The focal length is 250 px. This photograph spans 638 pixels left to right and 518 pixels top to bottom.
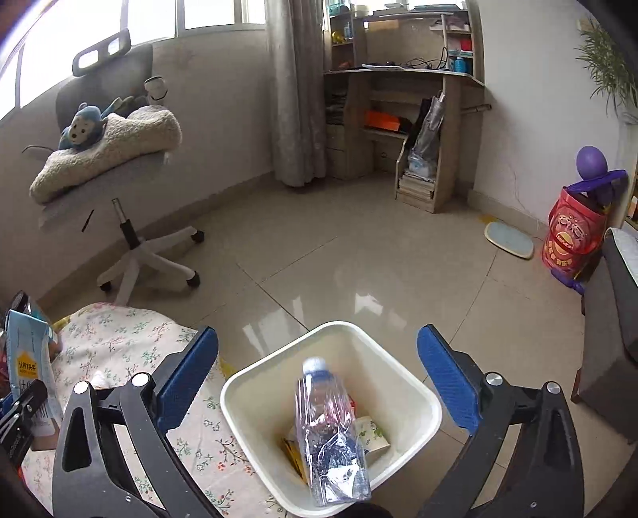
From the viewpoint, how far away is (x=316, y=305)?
2.425 feet

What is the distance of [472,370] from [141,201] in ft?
4.686

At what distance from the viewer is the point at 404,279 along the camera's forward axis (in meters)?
0.796

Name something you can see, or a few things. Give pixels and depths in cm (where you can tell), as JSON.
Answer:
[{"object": "white waste bin", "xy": [239, 383], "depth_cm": 29.1}, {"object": "crushed clear plastic bottle", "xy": [327, 430]}]

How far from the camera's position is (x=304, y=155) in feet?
4.256

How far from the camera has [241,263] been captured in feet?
3.013

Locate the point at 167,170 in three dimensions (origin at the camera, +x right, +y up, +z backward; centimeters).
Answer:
(-80.6, 47.8, -106.6)

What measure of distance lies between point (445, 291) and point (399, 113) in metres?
1.160

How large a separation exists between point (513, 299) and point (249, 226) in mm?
1163

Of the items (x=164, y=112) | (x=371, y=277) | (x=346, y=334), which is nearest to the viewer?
(x=346, y=334)

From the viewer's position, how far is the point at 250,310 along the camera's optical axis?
73.6cm

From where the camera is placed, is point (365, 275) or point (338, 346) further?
point (365, 275)

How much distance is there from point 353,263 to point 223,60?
1.289 meters

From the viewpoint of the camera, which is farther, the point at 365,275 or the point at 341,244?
the point at 341,244

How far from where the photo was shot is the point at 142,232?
1.098 metres

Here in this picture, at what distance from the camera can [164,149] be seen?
0.529 metres

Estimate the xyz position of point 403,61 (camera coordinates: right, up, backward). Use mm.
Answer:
(523, 1237, -1090)

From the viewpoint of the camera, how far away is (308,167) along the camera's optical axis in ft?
4.470
